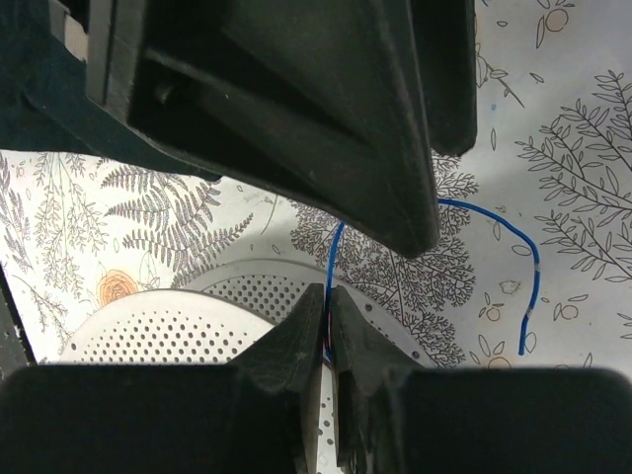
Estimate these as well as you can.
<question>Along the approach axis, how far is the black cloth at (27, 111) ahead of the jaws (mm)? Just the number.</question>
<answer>137</answer>
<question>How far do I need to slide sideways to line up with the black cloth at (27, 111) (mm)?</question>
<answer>left by 178</answer>
